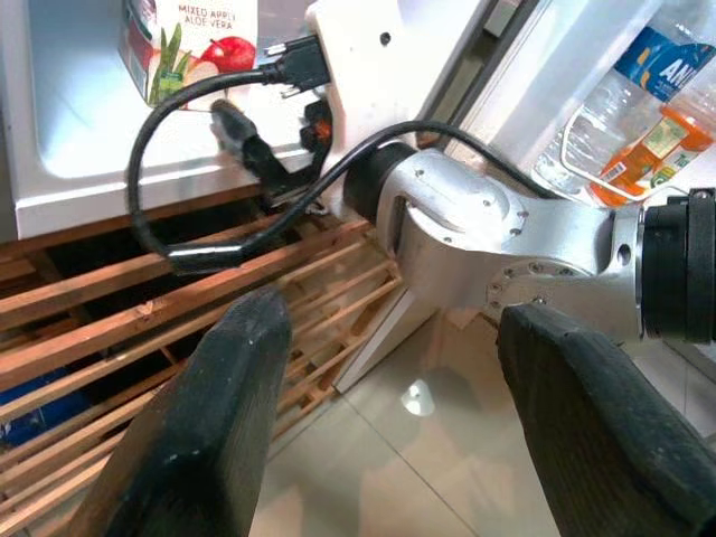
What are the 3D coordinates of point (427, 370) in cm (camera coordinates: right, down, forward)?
(15.8, 24.4, 107.8)

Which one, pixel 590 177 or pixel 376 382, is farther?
pixel 376 382

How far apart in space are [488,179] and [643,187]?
28.5 centimetres

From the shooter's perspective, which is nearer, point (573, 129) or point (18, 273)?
point (18, 273)

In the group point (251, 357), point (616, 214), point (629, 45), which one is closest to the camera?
point (251, 357)

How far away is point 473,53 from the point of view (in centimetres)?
41.3

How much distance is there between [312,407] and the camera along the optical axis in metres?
0.914

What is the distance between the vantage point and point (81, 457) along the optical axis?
393 millimetres

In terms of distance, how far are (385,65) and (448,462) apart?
90.9 centimetres

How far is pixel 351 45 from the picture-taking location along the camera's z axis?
196mm

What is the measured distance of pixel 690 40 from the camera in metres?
0.334

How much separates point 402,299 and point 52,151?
0.599m

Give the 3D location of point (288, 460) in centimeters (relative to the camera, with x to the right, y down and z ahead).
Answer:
(-13.8, 36.2, 85.1)

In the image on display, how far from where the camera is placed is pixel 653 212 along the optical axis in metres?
0.176

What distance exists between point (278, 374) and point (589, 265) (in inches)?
5.50

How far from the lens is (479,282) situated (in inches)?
8.01

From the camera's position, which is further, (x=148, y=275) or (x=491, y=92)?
(x=491, y=92)

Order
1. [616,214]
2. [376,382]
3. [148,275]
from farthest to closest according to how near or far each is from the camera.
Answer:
[376,382]
[148,275]
[616,214]

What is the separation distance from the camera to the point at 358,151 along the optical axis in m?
0.220

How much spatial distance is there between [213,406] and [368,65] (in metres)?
0.183

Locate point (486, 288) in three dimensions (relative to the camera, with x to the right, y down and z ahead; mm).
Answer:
(56, 9, 204)

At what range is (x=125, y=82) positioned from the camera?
272 millimetres

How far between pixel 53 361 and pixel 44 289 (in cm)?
3.5
